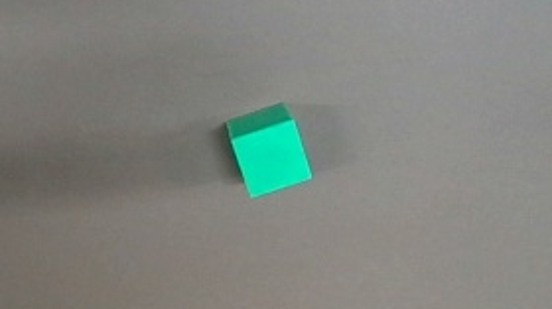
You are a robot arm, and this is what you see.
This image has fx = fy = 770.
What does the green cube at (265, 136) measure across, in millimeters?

The green cube at (265, 136): about 36 millimeters.

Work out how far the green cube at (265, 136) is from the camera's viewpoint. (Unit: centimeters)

40.8 centimeters or so.

